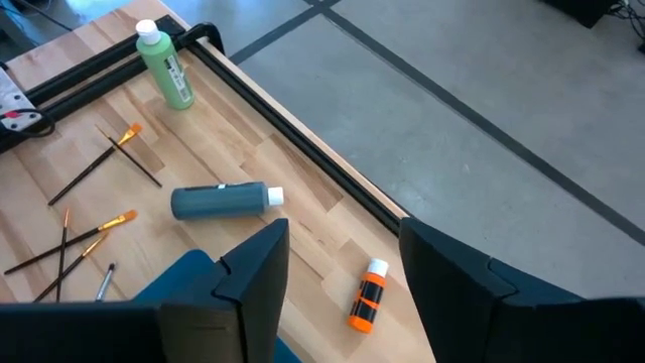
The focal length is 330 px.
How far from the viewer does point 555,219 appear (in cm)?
150.6

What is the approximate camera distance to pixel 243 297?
5.9 centimetres

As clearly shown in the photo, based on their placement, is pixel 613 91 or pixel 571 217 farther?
pixel 613 91

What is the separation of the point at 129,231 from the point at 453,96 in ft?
5.70

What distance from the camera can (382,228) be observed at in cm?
52.6

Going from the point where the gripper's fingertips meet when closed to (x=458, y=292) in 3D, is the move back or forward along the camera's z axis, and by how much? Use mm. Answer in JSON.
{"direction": "back", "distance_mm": 36}

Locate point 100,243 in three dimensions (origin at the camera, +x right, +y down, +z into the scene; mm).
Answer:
(-334, 99, 491)

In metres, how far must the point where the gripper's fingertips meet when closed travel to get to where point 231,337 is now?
0.06

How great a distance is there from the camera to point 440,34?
201.9 centimetres

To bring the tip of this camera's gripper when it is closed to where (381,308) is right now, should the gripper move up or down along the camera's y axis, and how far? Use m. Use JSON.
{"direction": "down", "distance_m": 0.170}

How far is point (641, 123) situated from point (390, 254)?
212.6 centimetres

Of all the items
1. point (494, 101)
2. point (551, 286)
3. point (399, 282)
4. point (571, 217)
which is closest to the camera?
point (551, 286)

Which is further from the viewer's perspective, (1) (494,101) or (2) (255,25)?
(2) (255,25)

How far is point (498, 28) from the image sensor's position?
2068mm

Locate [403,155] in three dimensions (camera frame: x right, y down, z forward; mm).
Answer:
(405, -109, 1613)

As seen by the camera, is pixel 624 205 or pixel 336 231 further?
pixel 624 205

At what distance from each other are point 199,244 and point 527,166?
5.463ft

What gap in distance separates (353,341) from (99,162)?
49.6 cm

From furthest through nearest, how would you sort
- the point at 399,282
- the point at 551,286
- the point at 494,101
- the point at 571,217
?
the point at 494,101, the point at 571,217, the point at 399,282, the point at 551,286

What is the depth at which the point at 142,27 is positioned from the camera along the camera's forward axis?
1.543 feet

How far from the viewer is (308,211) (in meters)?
0.53

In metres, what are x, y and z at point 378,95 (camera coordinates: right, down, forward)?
(0.310, -0.446, 1.772)

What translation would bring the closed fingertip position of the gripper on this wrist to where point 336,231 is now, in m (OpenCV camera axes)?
(0.013, 0.066, 0.411)

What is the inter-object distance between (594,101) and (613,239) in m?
0.83

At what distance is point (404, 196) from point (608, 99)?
1404mm

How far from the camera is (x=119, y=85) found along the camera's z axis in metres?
0.62

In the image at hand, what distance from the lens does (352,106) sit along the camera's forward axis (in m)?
1.73
